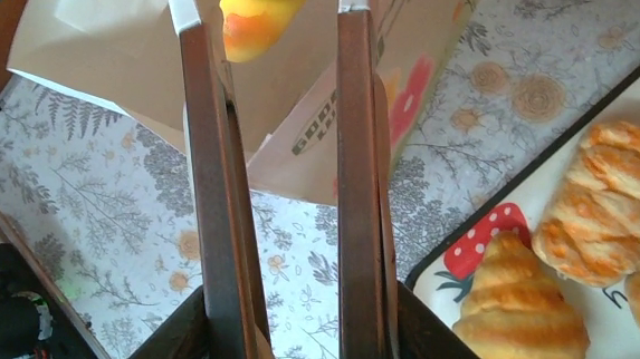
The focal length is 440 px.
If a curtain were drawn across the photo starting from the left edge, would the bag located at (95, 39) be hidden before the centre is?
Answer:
yes
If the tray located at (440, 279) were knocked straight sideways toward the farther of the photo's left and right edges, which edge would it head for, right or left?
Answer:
left
